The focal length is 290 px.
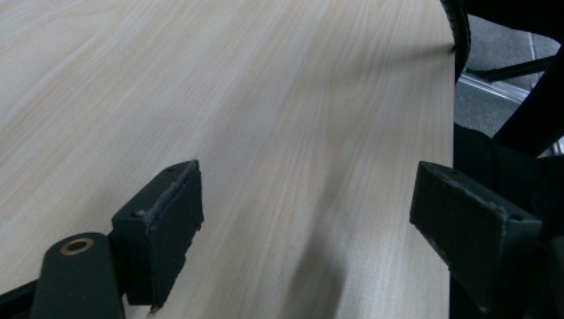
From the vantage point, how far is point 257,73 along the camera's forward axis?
179 millimetres

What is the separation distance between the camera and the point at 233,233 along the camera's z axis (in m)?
0.129

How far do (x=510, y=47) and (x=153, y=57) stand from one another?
5.839 feet

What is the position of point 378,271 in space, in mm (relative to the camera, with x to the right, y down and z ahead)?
(44, 51, 130)

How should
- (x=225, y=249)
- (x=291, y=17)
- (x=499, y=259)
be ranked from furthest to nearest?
(x=291, y=17), (x=225, y=249), (x=499, y=259)

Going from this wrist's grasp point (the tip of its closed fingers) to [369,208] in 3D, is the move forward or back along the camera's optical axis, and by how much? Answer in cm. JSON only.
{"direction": "forward", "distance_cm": 3.2}

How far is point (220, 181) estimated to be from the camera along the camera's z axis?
140mm

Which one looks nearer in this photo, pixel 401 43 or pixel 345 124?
pixel 345 124

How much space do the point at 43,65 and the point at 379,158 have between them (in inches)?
7.64

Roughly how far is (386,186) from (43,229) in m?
0.159

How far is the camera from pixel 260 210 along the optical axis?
0.136 m

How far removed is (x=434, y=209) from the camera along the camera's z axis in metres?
0.087

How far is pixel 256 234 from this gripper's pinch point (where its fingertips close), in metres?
0.038

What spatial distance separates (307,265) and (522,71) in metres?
1.453

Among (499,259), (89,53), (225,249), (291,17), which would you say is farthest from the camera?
(291,17)

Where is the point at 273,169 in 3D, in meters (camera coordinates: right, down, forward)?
(-0.005, 0.005, 0.148)

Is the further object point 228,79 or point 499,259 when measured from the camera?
point 228,79

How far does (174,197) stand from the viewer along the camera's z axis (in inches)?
2.98

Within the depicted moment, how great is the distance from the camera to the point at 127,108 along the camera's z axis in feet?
0.503

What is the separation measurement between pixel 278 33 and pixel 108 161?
0.136 m

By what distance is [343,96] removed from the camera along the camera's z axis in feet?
0.592

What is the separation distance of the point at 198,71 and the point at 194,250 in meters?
0.106

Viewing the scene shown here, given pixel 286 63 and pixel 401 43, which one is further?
pixel 401 43

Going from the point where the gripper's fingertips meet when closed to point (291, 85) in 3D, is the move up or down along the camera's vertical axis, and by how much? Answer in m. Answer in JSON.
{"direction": "up", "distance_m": 0.053}

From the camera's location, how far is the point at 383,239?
138 millimetres

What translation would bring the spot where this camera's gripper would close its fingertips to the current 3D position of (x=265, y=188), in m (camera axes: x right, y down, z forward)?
(-0.018, 0.006, 0.029)

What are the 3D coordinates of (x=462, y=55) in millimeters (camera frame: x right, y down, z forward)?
(139, -81, 221)
